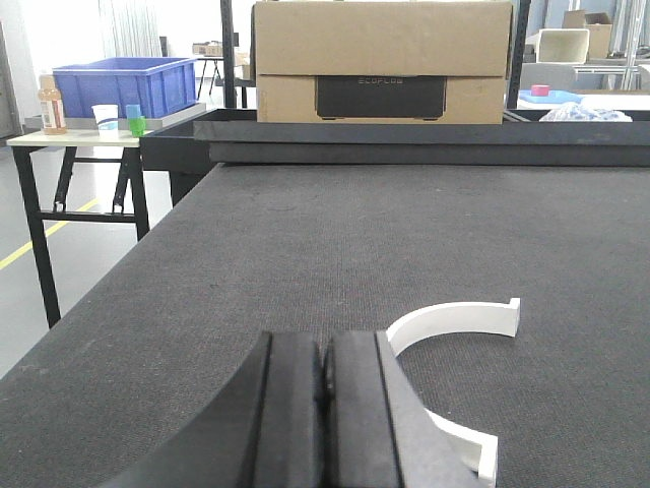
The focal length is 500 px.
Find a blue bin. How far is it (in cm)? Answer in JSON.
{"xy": [124, 85], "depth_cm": 143.6}
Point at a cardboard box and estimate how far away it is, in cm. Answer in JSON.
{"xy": [380, 60], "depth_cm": 90.5}
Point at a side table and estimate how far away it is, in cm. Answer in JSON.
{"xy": [75, 139], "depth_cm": 136.5}
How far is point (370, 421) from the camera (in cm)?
7.7
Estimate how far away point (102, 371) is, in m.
0.374
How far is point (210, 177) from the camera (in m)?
0.902
